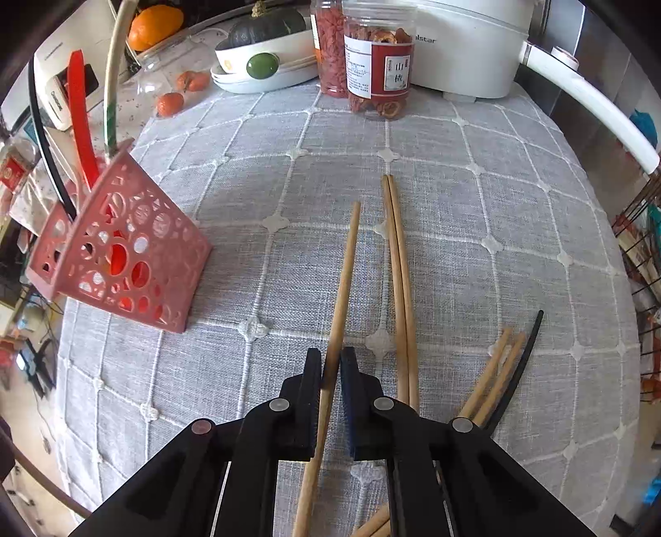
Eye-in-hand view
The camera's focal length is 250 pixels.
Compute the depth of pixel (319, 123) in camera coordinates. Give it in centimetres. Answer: 19.5
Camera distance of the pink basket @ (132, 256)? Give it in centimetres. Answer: 9.5
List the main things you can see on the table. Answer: Chopsticks, a pink basket, jars, stacked bowls, a white pot and a tablecloth.
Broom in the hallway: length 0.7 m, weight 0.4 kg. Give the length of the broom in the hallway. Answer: The broom in the hallway is 0.7 m long.
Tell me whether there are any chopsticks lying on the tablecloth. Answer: Yes, there are.
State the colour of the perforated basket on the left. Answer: The perforated basket is pink.
